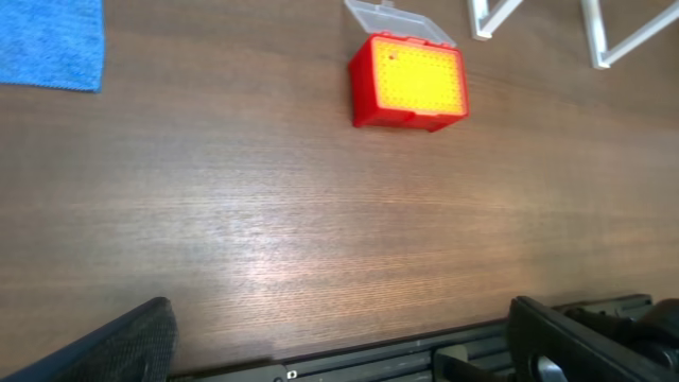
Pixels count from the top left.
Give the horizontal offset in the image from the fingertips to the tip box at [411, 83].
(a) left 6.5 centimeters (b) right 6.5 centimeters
b

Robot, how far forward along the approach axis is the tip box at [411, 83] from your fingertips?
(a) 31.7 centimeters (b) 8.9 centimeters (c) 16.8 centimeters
a

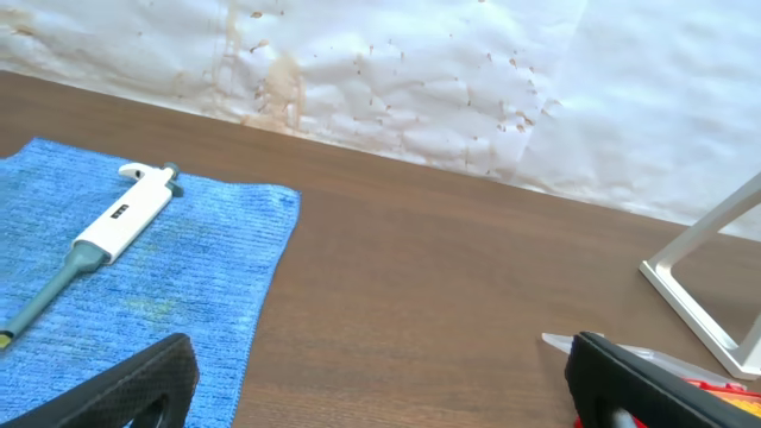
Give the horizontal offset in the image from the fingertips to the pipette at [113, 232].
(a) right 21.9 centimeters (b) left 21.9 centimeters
b

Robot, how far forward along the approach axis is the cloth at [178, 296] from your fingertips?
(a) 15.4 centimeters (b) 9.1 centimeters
a

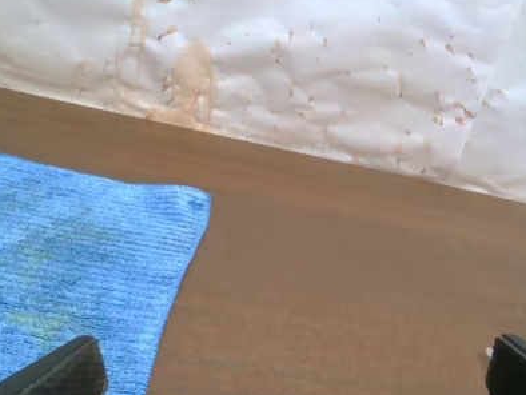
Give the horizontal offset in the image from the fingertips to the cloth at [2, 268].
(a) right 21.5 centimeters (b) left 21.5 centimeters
b

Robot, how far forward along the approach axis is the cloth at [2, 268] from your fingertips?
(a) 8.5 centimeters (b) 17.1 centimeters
b

